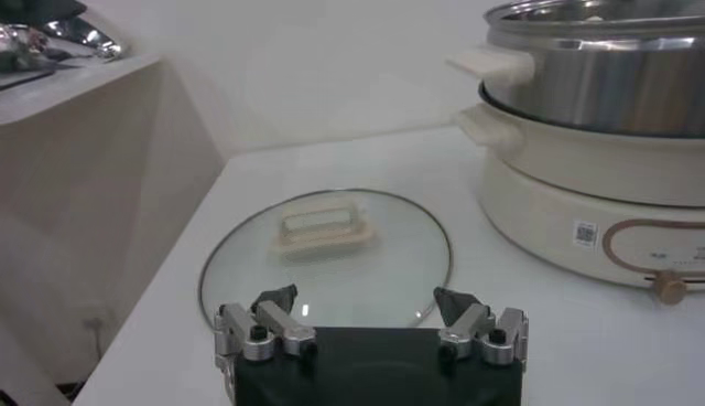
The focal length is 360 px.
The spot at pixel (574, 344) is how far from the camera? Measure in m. 0.286 m
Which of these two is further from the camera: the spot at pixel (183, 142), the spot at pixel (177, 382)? the spot at pixel (183, 142)
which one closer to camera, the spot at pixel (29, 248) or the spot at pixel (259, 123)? the spot at pixel (259, 123)
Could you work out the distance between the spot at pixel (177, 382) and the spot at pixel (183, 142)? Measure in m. 0.529 m
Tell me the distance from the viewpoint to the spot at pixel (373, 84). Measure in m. 0.662 m
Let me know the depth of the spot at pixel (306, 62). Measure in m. 0.641 m
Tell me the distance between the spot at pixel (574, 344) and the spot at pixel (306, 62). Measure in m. 0.570 m
